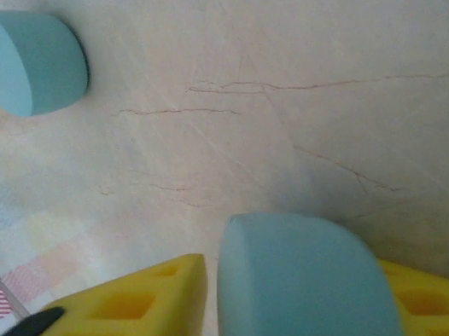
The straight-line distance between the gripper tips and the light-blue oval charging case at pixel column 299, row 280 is 1.6 inches.
